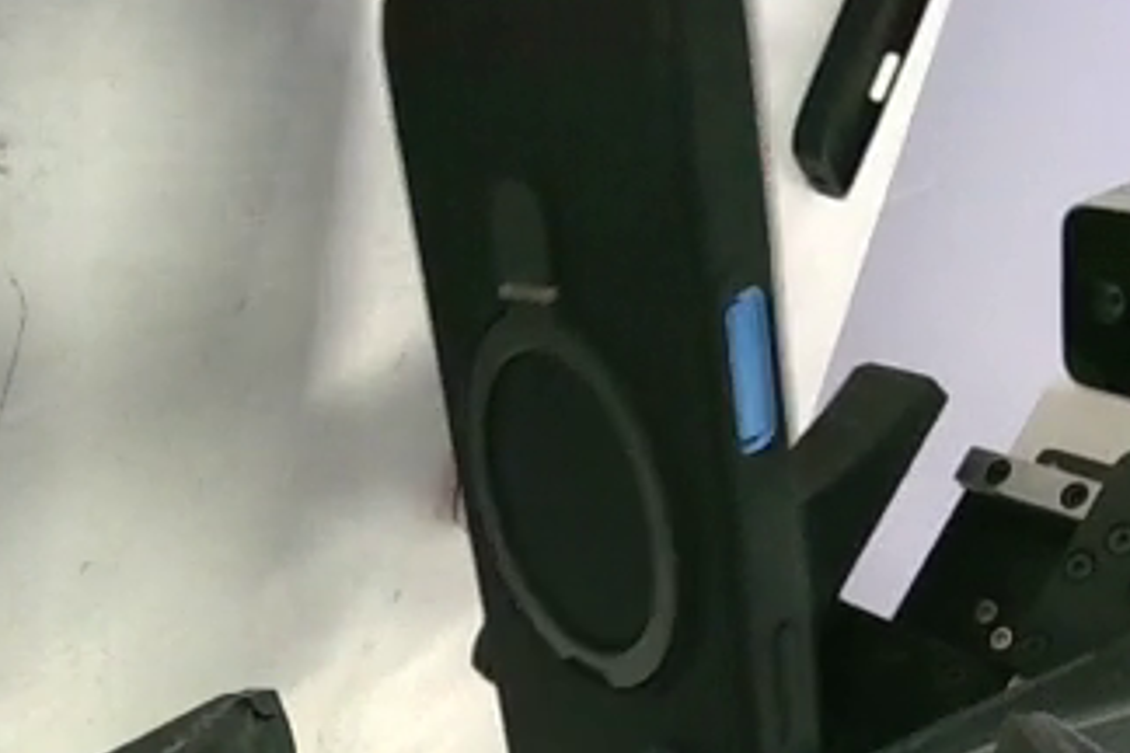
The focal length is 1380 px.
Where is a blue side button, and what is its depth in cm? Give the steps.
Location: (751, 371)
Edges: (745, 291), (758, 451)
Span in the image = √((758 − 745)² + (451 − 291)²) = 161 px
True span ≈ 1.9 cm
Distance from the camera = focal length × true span ÷ span in the image = 1380 × 1.9 ÷ 161 = 16.3 cm
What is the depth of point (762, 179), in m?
0.156
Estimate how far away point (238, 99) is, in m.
0.192
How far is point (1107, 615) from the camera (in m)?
0.255
